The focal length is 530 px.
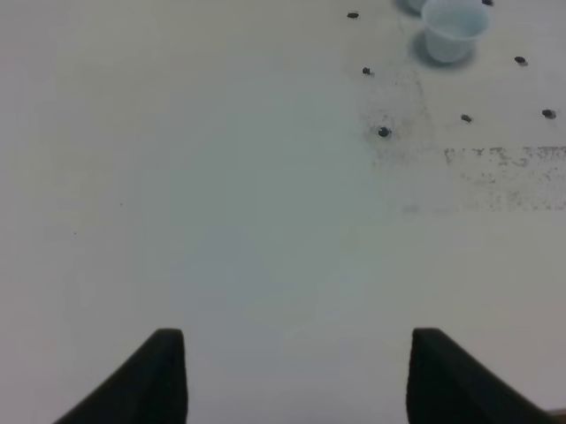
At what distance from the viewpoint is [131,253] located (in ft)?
1.039

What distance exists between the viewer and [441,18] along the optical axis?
0.421 meters

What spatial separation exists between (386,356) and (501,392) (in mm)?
202

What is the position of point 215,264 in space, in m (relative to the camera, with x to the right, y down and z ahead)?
(-0.043, 0.029, 0.314)

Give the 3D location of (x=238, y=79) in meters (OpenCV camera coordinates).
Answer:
(-0.038, -0.103, 0.409)

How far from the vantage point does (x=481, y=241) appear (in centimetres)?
32.9

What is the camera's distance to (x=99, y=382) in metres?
0.272

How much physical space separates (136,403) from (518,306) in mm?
267

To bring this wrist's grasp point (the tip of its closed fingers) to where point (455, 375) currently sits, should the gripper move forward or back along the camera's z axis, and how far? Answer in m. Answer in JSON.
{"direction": "back", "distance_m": 0.029}

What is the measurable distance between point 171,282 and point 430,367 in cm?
22.5

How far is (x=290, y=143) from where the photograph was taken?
372 mm

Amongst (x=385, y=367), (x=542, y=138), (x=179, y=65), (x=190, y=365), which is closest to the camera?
(x=190, y=365)

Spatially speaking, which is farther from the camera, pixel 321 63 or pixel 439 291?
pixel 321 63

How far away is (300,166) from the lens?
0.360m

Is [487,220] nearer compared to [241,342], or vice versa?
[241,342]

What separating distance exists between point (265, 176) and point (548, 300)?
0.607ft

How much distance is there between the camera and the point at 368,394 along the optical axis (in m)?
0.272

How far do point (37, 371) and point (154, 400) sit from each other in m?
0.214

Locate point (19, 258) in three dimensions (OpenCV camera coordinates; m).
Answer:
(-0.155, 0.025, 0.312)

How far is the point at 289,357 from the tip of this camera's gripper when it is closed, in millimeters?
165

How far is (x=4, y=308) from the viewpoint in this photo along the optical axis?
29.3cm

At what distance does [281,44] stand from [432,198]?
0.602ft

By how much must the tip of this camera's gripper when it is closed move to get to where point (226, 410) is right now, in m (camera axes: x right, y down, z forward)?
(-0.033, 0.066, 0.142)

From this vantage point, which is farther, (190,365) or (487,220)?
(487,220)

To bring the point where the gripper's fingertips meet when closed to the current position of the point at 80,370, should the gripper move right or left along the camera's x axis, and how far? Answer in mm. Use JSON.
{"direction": "left", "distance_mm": 108}

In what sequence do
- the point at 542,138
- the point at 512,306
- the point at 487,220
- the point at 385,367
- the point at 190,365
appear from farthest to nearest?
the point at 542,138, the point at 487,220, the point at 512,306, the point at 385,367, the point at 190,365

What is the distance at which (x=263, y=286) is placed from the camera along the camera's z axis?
1.004ft
